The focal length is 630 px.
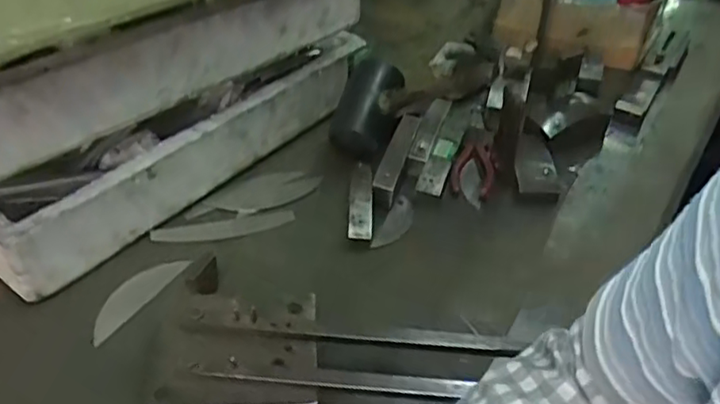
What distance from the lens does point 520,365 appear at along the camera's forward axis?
0.418m

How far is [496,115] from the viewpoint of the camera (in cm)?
89.5

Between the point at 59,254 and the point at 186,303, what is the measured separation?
13.5cm

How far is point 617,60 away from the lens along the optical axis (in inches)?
43.52

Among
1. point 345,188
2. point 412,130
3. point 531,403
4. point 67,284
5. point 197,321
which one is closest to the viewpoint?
point 531,403

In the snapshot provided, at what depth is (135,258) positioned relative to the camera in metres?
0.674

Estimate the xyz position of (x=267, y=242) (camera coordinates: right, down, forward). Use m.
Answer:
(-0.099, 0.044, 0.677)

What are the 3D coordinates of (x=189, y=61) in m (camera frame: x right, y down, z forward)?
(-0.171, -0.141, 0.638)

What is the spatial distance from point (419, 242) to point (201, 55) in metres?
0.314

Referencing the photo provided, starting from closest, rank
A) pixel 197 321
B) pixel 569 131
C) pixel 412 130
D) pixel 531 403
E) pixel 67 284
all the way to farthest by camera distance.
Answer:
pixel 531 403 < pixel 197 321 < pixel 67 284 < pixel 412 130 < pixel 569 131

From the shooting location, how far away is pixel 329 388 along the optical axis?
522 millimetres

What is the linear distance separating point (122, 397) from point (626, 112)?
32.94 inches

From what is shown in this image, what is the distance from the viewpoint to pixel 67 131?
58.0 cm

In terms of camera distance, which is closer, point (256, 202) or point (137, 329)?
point (137, 329)

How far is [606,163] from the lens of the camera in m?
0.884

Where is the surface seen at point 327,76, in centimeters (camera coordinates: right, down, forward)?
(-4.3, -16.5, 83.1)

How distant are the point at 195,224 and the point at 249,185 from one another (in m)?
0.108

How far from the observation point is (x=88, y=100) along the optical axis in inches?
22.85

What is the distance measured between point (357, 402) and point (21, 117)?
0.369 meters

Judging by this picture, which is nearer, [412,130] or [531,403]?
[531,403]

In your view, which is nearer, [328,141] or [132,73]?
[132,73]

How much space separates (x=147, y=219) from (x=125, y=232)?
0.029m

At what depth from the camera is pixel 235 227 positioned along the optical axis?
0.713 meters
